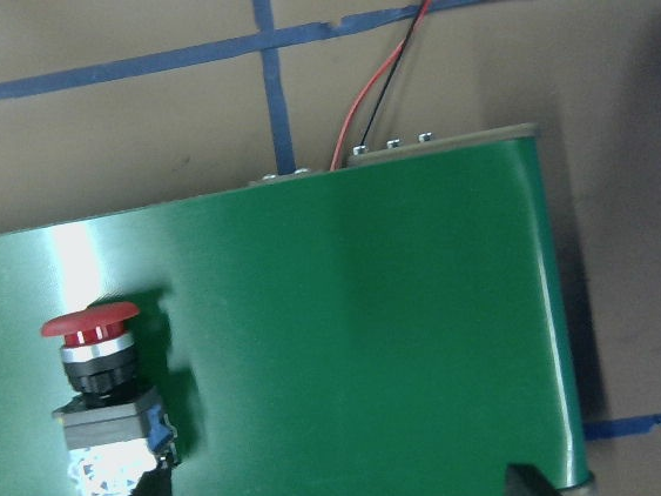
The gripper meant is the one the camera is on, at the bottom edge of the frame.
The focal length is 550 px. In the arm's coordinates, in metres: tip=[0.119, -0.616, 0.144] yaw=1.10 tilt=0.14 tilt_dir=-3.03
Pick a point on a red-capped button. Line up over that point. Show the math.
Red-capped button: pixel (98, 323)
Going straight down, the gripper lands at: (336, 413)
Gap right in the image ≈ -0.097 m
Gap up in the image ≈ 0.043 m
Image right, in the arm's axes = (cos(yaw), sin(yaw)) = (cos(1.10), sin(1.10)) = (0.454, 0.891)
Image up, in the arm's axes = (-sin(yaw), cos(yaw)) = (-0.891, 0.454)
Move = gap right * image right + gap up * image up = -0.097 * (0.454, 0.891) + 0.043 * (-0.891, 0.454) = (-0.082, -0.067) m
New position = tip + move = (0.119, -0.616) + (-0.082, -0.067) = (0.037, -0.683) m
Distance to move = sqrt((-0.082)^2 + (-0.067)^2) = 0.106 m
Lined up already (within 0.02 m)? 0.106 >= 0.02, so no
